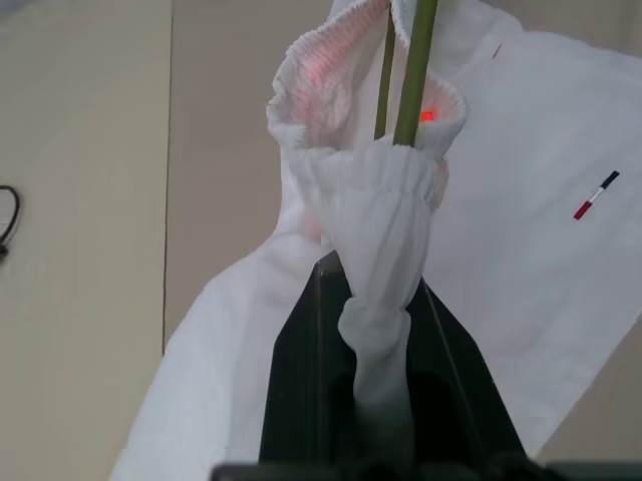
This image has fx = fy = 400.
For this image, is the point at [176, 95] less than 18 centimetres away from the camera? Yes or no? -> No
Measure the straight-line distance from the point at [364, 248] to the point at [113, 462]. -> 30 centimetres
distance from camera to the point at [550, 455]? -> 19 centimetres
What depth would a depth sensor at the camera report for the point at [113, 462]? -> 27 centimetres
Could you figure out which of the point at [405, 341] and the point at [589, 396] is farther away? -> The point at [589, 396]
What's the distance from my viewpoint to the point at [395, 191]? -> 6 centimetres
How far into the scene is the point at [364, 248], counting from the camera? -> 6 centimetres
